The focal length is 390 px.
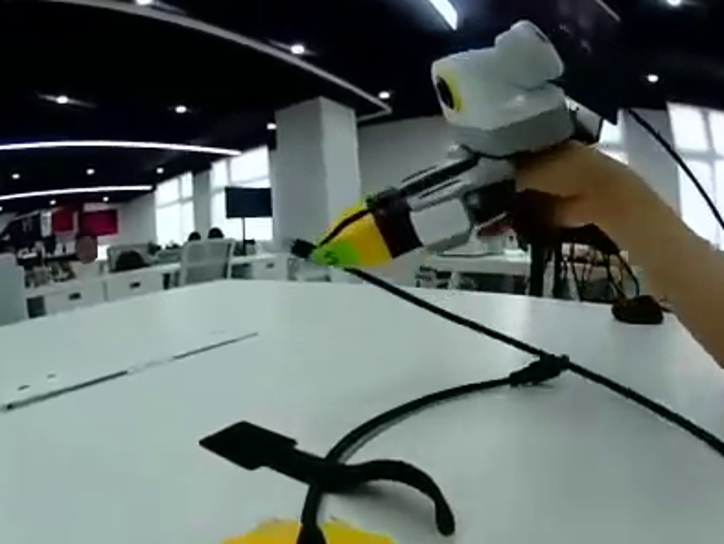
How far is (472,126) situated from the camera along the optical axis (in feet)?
0.699

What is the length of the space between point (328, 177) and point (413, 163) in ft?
4.502

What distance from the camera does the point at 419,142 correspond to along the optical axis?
16.244 feet

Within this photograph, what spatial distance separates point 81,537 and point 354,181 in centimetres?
458.6

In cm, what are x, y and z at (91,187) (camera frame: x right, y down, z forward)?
(-410.9, -152.0, 493.4)

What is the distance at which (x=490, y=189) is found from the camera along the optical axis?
21.0 cm

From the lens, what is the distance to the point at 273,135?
5208 mm

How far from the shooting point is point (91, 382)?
0.268m

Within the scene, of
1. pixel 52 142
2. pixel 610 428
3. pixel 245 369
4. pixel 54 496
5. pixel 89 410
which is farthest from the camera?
pixel 52 142

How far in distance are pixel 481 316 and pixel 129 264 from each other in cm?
349.5

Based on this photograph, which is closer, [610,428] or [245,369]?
[610,428]

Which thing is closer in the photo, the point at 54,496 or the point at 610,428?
the point at 54,496

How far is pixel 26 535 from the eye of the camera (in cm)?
8.5

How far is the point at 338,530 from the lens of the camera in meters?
0.088

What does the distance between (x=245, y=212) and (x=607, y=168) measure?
13.289 feet

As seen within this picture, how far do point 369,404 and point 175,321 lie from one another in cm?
40.0

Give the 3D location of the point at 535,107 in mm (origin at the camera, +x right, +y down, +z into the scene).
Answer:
(99, -95, 192)

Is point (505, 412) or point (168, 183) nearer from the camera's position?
point (505, 412)

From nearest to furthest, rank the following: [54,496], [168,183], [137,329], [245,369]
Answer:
1. [54,496]
2. [245,369]
3. [137,329]
4. [168,183]

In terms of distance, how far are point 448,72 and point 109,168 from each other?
6490mm

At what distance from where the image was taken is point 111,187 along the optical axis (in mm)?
4991

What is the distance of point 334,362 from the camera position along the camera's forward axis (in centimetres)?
33.0

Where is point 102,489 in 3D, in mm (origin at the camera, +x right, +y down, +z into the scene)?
(-119, 97, 129)
